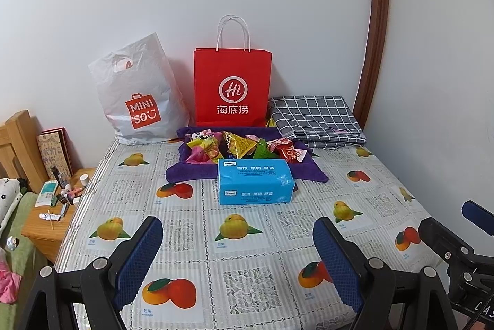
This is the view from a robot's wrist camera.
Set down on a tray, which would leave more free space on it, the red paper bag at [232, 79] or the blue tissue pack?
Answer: the blue tissue pack
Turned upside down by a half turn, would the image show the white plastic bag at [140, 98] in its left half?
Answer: no
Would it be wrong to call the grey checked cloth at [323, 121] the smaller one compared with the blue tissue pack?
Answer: yes
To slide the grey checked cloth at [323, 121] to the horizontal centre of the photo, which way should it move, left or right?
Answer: left
